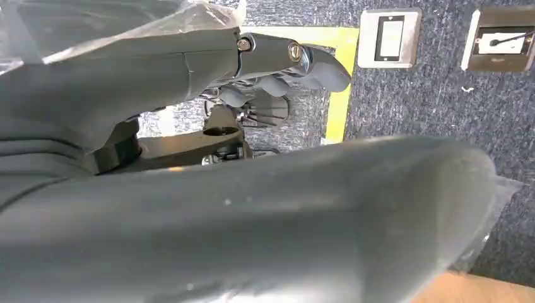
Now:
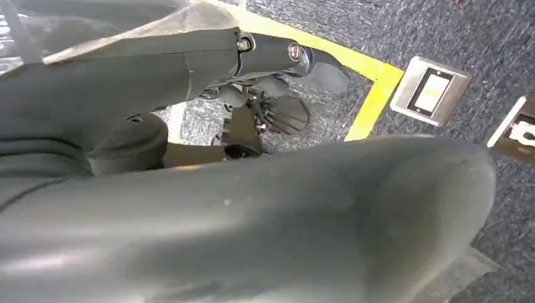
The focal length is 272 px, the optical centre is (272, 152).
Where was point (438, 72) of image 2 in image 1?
[389, 17]
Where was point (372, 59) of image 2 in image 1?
[326, 28]
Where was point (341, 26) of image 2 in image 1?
[288, 9]
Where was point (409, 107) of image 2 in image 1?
[376, 59]
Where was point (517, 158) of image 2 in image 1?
[494, 71]
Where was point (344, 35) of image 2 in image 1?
[293, 16]
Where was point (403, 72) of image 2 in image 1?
[358, 29]
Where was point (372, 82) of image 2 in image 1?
[334, 49]
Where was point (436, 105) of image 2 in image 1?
[400, 48]
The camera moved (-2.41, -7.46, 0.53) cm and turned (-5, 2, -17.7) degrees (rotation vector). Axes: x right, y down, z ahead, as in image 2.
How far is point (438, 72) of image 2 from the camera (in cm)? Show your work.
In image 1: (389, 17)
Lens distortion: small
Without the rotation = (389, 17) rotated by (5, -2, 17.7) degrees = (422, 32)
Parallax in y = 32 - 72 = -40 px
Pixels from centre = 32 - 152 = -120 px
Depth = (focal length * move down - pixels from centre * move ahead) / parallax = (272 * (-7.46) - (-120) * 0.53) / (-40) = (-2029.12 - (-63.6)) / (-40) = -1965.52 / (-40) = 49.1 cm
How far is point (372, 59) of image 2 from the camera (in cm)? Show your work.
In image 1: (326, 28)
Lens distortion: small
Without the rotation = (326, 28) rotated by (5, -2, 17.7) degrees = (358, 22)
Parallax in y = 22 - 59 = -37 px
Pixels from centre = 22 - 152 = -130 px
Depth = (focal length * move down - pixels from centre * move ahead) / parallax = (272 * (-7.46) - (-130) * 0.53) / (-37) = (-2029.12 - (-68.9)) / (-37) = -1960.22 / (-37) = 53.0 cm
